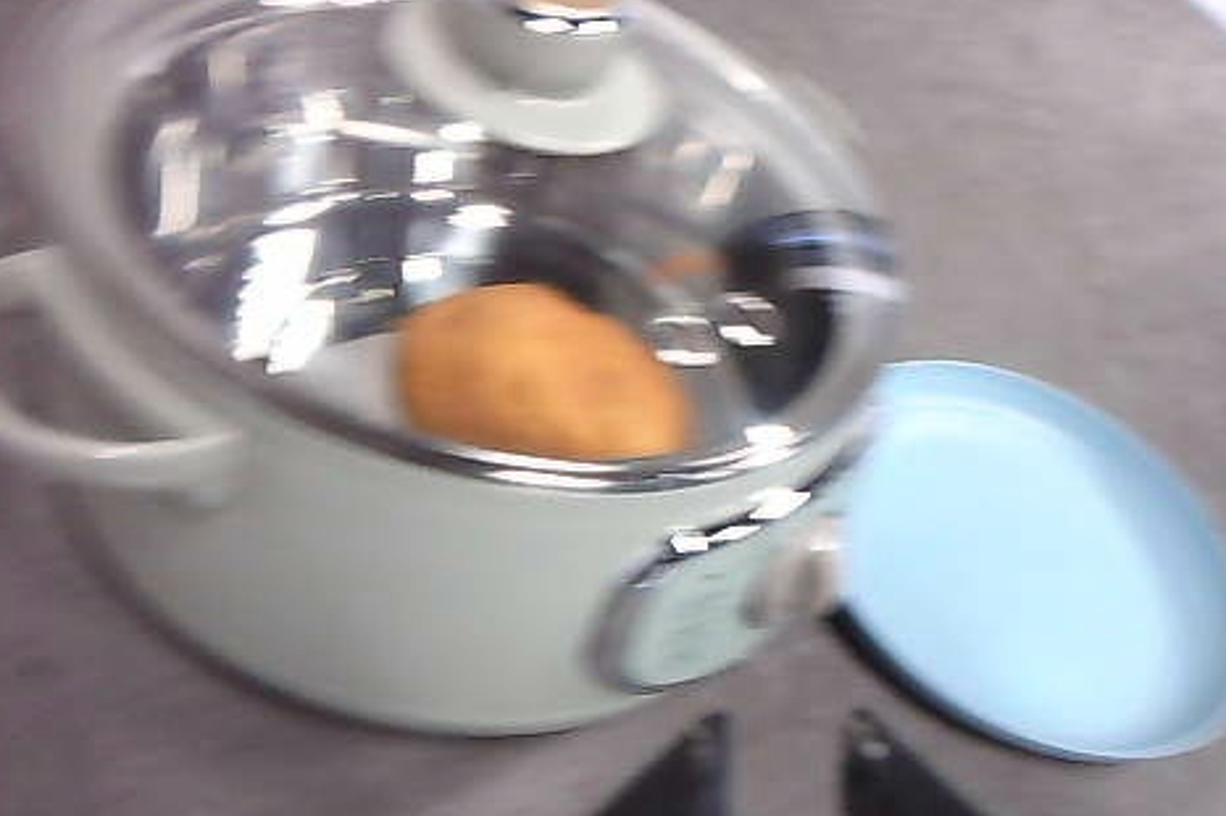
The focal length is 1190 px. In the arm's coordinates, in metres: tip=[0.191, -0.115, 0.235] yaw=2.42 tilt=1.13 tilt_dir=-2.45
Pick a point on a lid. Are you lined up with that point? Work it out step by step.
Lid: pixel (309, 127)
Going straight down, the gripper lands: below the image
Gap right in the image: about -0.119 m
Gap up in the image: about 0.279 m
Image right, in the arm's axes = (cos(yaw), sin(yaw)) = (cos(2.42), sin(2.42)) = (-0.751, 0.661)
Image up, in the arm's axes = (-sin(yaw), cos(yaw)) = (-0.661, -0.751)
Move = gap right * image right + gap up * image up = -0.119 * (-0.751, 0.661) + 0.279 * (-0.661, -0.751) = (-0.095, -0.288) m
Goal = tip + move = (0.191, -0.115) + (-0.095, -0.288) = (0.096, -0.403) m
Length of the move = sqrt((-0.095)^2 + (-0.288)^2) = 0.303 m
Lined up (within 0.02 m)? 0.303 >= 0.02, so no
